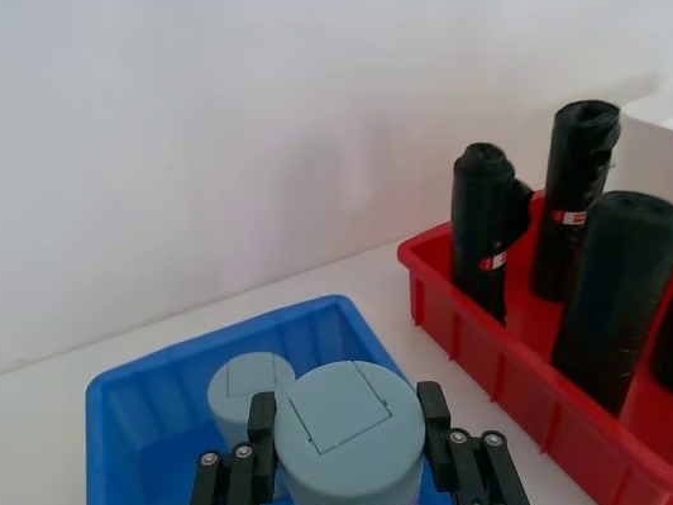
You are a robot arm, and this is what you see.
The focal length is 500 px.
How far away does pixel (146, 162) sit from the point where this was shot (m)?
0.372 m.
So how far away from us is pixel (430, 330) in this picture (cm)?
40.5 cm.
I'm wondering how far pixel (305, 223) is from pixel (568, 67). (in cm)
31.8 cm.
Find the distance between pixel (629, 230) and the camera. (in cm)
22.9 cm.
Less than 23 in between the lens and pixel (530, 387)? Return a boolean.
True
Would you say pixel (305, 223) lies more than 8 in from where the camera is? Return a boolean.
True
